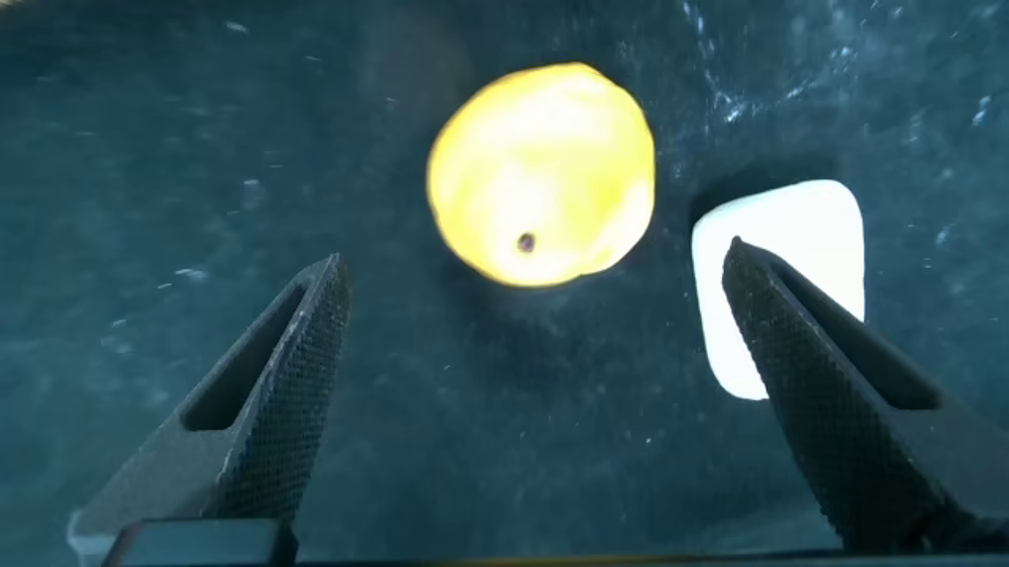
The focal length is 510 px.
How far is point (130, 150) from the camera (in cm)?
17.7
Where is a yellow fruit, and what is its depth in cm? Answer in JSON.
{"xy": [541, 163], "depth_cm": 12.3}
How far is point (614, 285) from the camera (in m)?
0.211
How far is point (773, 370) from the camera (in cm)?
9.9
